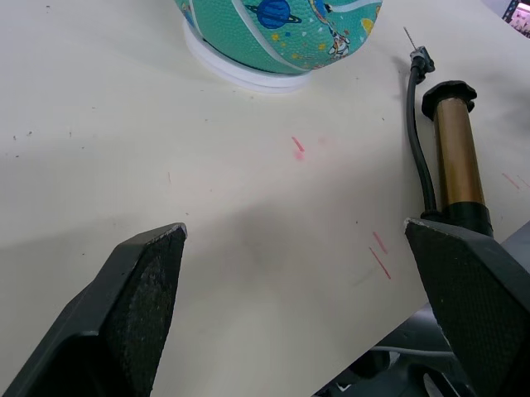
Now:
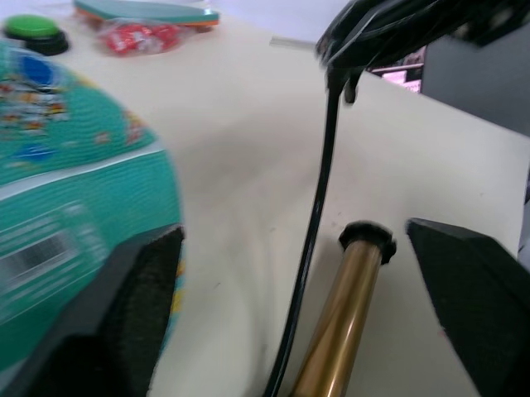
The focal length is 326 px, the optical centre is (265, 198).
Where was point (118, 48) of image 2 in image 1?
out of view
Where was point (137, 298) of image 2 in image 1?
on the gripper
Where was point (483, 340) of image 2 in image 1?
on the gripper
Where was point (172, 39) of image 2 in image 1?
out of view
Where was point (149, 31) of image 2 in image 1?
out of view
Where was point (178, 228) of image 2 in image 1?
on the gripper
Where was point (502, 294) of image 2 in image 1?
on the gripper
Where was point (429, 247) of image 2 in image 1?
on the gripper
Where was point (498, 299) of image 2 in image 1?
on the gripper
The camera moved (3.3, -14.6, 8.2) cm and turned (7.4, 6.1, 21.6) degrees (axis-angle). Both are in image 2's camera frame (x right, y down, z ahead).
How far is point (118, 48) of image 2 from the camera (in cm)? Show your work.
Match in image 1: out of view, so can't triangulate
Depth ≈ 49.0 cm
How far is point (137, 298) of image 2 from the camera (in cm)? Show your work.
Match in image 1: it moves with the camera, so can't triangulate
Depth ≈ 6.6 cm
